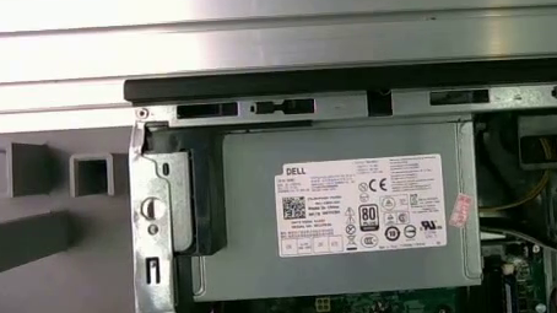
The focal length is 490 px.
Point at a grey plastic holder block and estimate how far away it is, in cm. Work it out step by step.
Pixel: (27, 162)
Edges: (6, 146), (9, 198)
Size in the image = √((9 − 6)² + (198 − 146)²) = 52 px
Real size ≈ 3.5 cm
Distance = focal length × real size ÷ size in the image = 490 × 3.5 ÷ 52 = 33.0 cm
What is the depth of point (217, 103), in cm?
21.4
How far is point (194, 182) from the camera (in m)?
0.212
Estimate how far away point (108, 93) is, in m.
0.379
